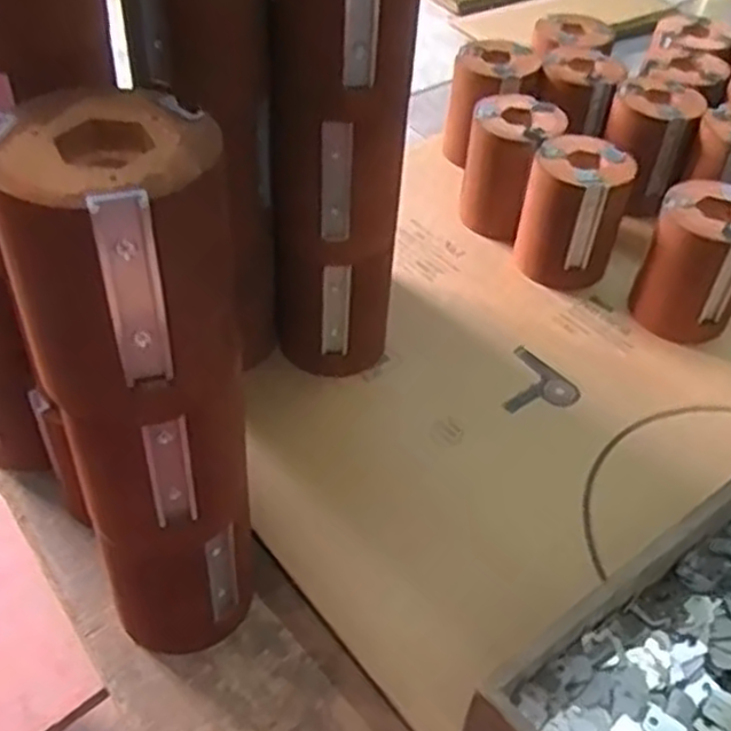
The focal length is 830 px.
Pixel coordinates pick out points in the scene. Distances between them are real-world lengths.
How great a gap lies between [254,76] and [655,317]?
0.362 m

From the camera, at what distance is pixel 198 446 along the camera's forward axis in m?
0.353

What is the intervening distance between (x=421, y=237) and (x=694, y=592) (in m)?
0.384

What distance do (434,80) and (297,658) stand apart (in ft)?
2.317

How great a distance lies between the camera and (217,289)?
0.990 ft

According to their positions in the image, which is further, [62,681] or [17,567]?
[17,567]

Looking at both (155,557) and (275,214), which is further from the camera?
(275,214)

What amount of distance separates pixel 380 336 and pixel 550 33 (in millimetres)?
401

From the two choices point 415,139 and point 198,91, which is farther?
point 415,139

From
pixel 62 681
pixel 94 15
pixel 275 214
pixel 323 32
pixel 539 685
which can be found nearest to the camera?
pixel 94 15

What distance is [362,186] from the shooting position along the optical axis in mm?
506

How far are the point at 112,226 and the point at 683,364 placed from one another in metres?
0.493

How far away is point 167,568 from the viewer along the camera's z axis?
0.409 metres

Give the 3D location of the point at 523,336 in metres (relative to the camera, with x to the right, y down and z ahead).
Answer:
(0.123, -0.023, 0.645)

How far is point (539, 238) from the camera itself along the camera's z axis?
67.3 centimetres

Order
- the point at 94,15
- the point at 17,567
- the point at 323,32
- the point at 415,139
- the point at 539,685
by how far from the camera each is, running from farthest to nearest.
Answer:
the point at 415,139
the point at 17,567
the point at 323,32
the point at 539,685
the point at 94,15

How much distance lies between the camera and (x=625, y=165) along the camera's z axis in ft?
2.147

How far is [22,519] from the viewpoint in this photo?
1.714ft

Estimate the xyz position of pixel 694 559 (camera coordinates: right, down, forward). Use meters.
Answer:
(0.192, 0.113, 0.479)

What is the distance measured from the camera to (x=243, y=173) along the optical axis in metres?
0.504

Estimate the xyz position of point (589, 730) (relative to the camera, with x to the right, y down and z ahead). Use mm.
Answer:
(106, 172, 385)

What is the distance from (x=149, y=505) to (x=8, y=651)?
43.1 centimetres

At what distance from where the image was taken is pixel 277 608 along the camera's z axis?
486 mm
